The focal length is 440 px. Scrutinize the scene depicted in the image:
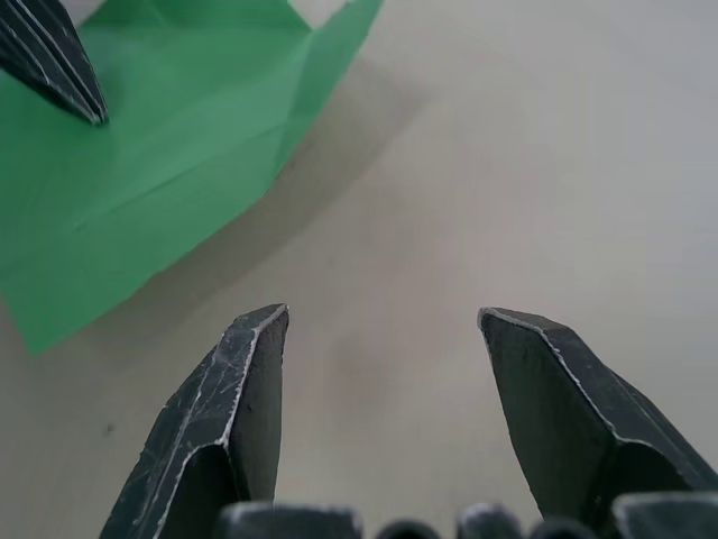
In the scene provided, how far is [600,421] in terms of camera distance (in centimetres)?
6.0

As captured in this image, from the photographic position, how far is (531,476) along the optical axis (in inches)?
3.06

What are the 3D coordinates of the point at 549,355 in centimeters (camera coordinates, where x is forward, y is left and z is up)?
(7.1, -3.1, -1.4)

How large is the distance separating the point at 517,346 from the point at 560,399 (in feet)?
0.05

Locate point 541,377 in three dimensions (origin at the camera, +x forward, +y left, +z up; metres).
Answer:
(0.073, -0.030, -0.019)

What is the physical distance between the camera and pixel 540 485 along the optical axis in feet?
0.24

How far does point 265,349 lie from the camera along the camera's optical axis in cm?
7.6

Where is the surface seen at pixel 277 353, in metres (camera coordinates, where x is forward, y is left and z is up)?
(0.088, 0.016, -0.017)

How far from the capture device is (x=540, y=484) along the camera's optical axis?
0.07 metres

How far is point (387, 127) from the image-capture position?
180 millimetres

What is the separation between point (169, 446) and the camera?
0.190ft

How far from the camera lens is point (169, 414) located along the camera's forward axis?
6.2cm

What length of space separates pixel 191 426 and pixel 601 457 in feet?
0.18

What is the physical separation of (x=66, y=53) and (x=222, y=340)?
137mm

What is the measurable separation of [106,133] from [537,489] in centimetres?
17.5

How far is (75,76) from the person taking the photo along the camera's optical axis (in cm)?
15.0

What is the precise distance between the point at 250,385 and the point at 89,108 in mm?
140
